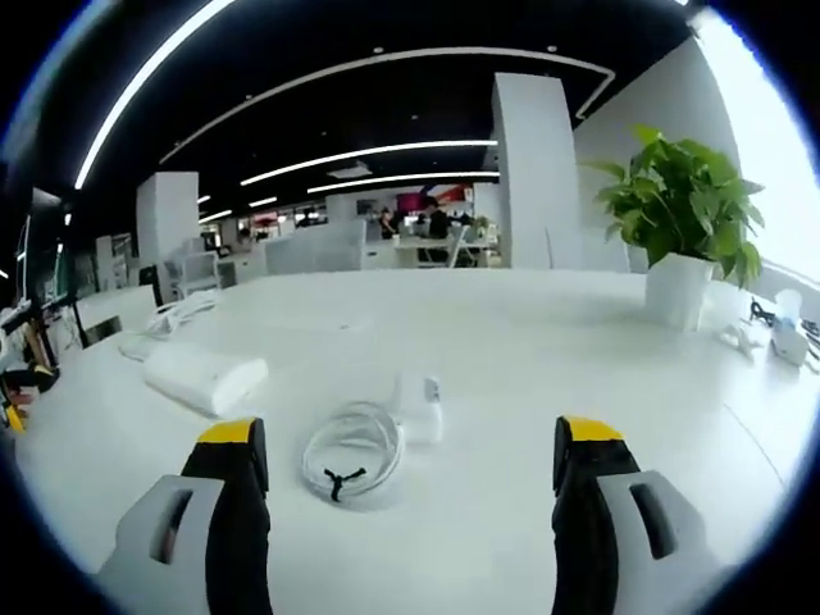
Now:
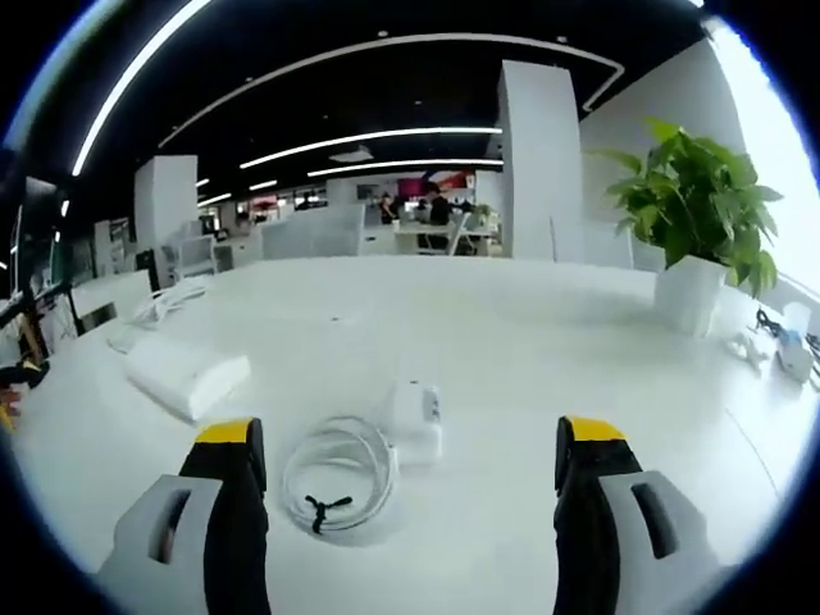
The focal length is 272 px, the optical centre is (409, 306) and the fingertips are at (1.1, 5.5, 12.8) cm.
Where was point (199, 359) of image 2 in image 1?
[216, 363]
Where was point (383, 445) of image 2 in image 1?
[392, 423]
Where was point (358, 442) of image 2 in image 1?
[370, 423]
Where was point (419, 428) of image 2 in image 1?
[423, 413]
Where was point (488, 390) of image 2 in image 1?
[485, 383]
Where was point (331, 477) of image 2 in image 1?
[346, 454]
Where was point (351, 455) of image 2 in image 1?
[364, 435]
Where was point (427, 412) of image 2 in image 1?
[429, 396]
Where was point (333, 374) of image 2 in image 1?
[345, 373]
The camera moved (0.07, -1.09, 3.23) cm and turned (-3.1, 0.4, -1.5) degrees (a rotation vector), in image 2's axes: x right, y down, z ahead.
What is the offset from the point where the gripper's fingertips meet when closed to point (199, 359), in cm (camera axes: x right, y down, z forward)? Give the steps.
In image 1: (216, 363)
Lens distortion: too large to triangulate
Depth ≈ 21.1 cm
Right of the camera ≈ -21.3 cm
Down from the camera ≈ 5.4 cm
Offset = (right, down, depth) - fingertips = (-21.3, 5.4, 21.1) - (1.1, 5.5, 12.8) = (-22.4, -0.1, 8.3) cm
Between the fingers? no
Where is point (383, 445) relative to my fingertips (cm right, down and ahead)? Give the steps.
In image 1: (392, 423)
Lens distortion: too large to triangulate
Depth ≈ 13.7 cm
Right of the camera ≈ -1.4 cm
Down from the camera ≈ 7.7 cm
Offset = (right, down, depth) - fingertips = (-1.4, 7.7, 13.7) - (1.1, 5.5, 12.8) = (-2.5, 2.2, 0.9) cm
Between the fingers? no
